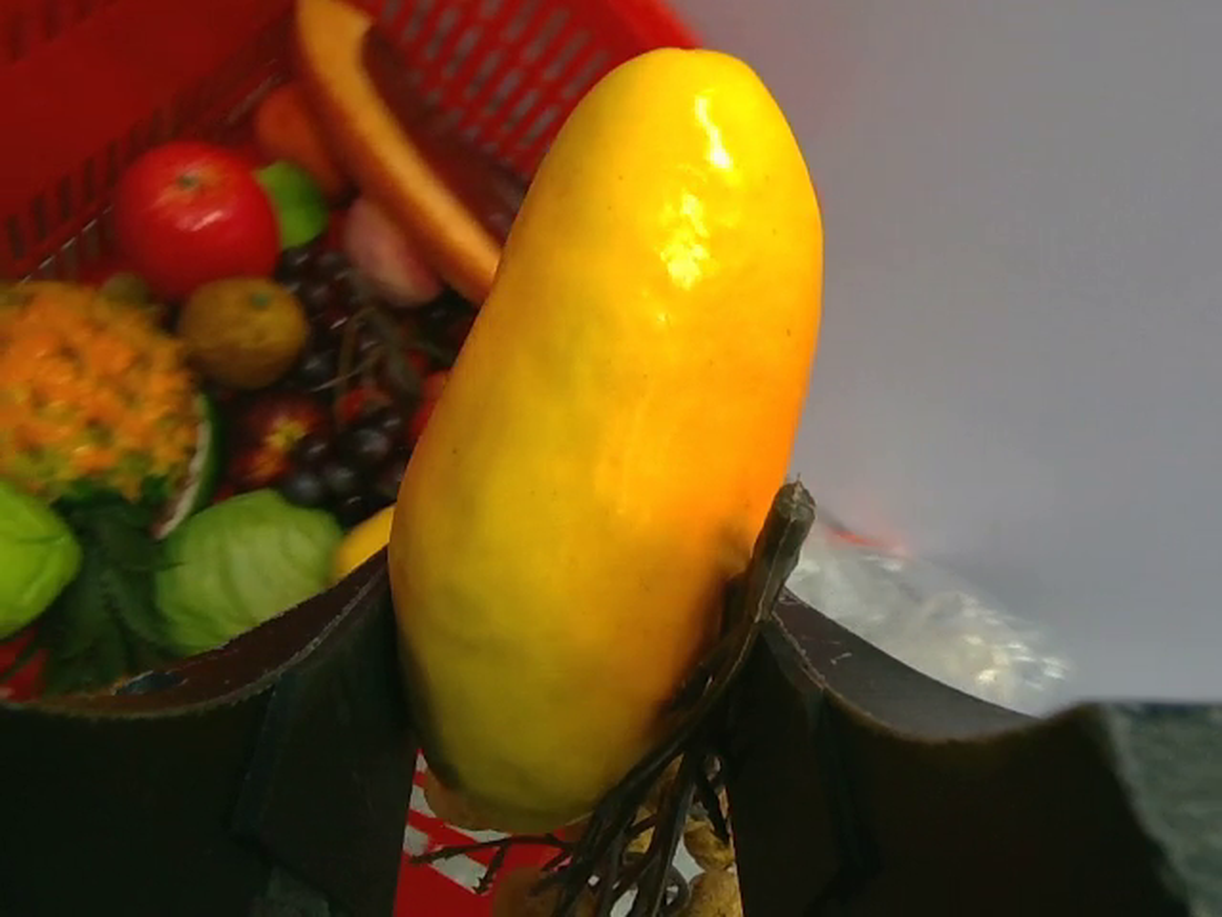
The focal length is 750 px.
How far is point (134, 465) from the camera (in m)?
0.318
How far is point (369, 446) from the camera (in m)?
0.363
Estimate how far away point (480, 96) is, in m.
0.463
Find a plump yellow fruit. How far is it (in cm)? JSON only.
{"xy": [611, 402], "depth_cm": 8.9}
